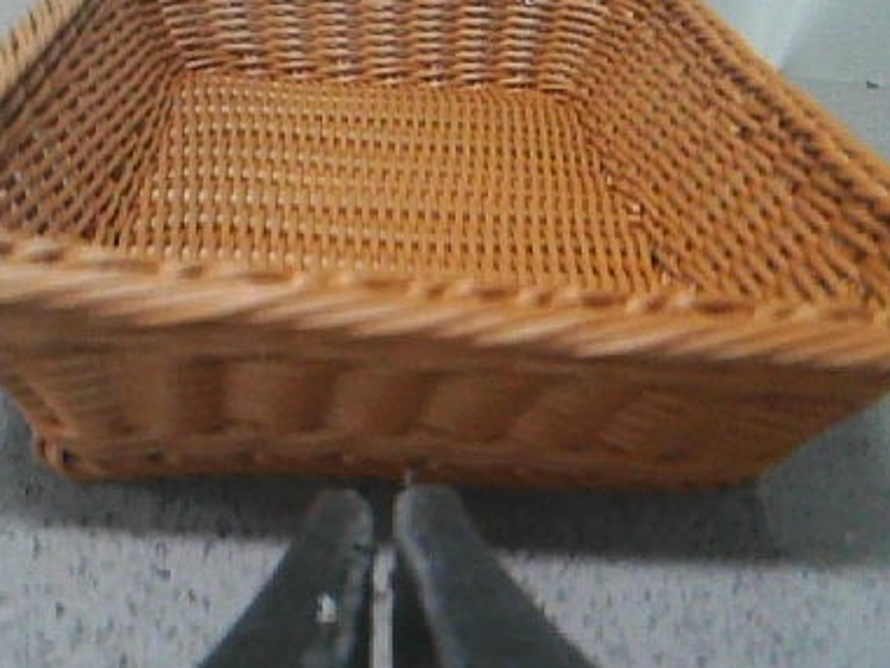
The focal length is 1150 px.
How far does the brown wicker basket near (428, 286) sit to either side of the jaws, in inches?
0.4 to the right
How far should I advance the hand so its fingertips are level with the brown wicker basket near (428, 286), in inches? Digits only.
4.2
